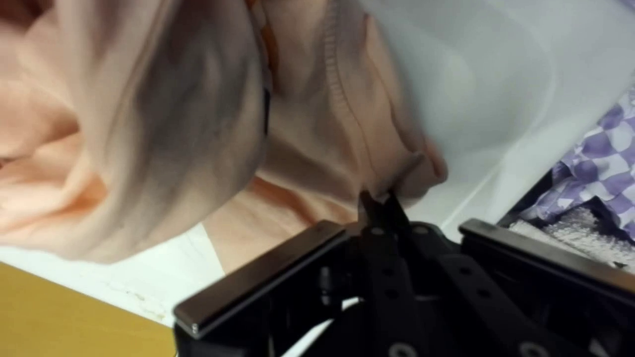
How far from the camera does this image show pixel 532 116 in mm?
152

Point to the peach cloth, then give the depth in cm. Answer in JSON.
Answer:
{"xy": [342, 124], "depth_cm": 15.5}

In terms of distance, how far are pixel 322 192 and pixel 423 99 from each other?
60 mm

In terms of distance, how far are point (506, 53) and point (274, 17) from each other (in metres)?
0.09

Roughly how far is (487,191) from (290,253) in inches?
4.13

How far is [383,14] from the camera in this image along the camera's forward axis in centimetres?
14.1

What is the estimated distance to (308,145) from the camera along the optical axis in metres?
0.16

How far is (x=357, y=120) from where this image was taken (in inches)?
6.05

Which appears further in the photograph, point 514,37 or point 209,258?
point 209,258

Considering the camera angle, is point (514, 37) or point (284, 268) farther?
point (514, 37)

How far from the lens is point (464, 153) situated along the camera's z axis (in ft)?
0.54

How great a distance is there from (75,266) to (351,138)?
17.8cm

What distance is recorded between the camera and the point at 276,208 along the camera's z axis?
17.3 centimetres

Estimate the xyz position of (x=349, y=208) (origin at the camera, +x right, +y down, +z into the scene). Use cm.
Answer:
(1.5, 1.4, 16.9)

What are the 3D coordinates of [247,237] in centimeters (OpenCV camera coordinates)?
(-3.5, 3.0, 18.6)

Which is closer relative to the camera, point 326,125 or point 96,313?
point 326,125

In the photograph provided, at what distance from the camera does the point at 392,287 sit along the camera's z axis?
91 mm

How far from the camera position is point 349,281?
12.5 centimetres
